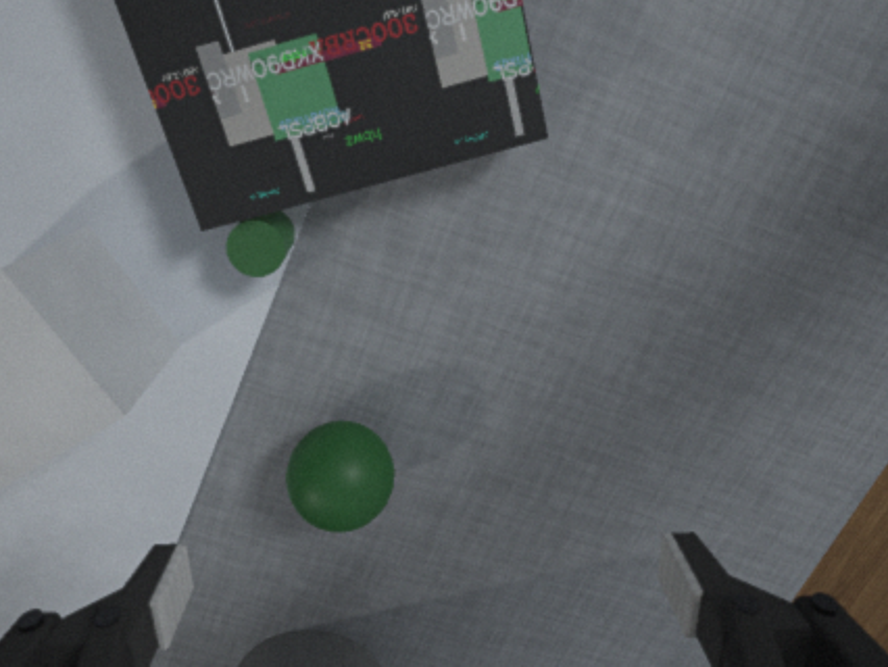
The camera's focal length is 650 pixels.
- the cap relative offset (hand frame): 0.05 m to the left, 0.05 m up, 0.09 m forward
- closer to gripper tips (the ball, the spot at column 557, row 632): The ball
- the spot at column 374, row 246 camera range: 0.25 m
- the spot at column 599, row 48 horizontal side vs hand: Right
- the spot at column 599, row 48 vert. offset from the gripper's centerline, wrist cam: 0.11 m up
